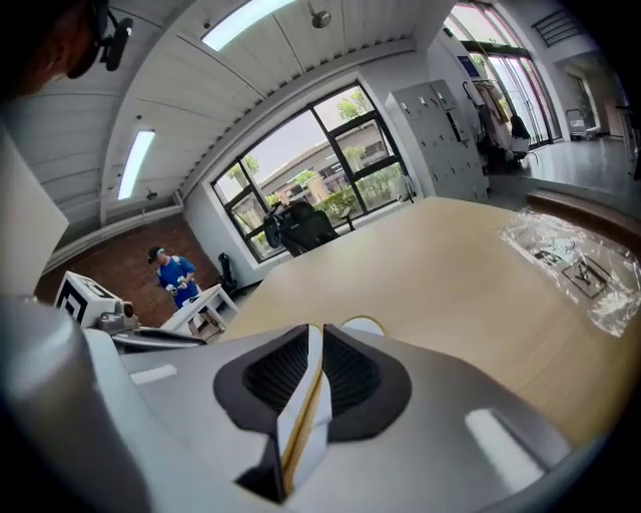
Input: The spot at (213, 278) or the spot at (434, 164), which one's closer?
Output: the spot at (434, 164)
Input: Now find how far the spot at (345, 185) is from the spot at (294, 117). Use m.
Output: 1.47 meters
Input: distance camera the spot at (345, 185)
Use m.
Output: 2.42 meters
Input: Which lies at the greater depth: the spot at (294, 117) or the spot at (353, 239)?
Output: the spot at (294, 117)
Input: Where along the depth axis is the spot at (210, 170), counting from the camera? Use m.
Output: 2.35 meters
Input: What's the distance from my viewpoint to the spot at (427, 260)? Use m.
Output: 0.30 meters
